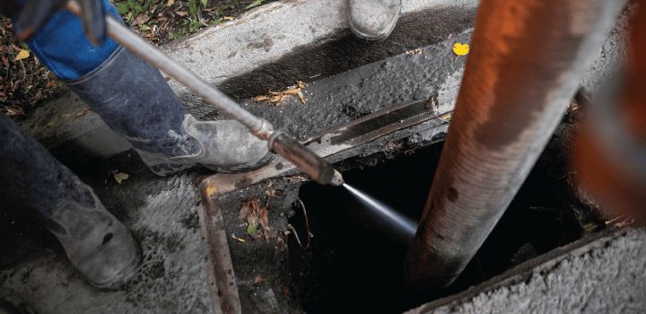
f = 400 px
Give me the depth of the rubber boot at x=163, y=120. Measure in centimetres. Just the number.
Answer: 73
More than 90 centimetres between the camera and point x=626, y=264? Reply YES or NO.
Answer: NO
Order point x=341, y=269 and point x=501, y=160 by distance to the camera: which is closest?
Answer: point x=501, y=160
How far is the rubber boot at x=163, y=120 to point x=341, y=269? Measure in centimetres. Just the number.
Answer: 60
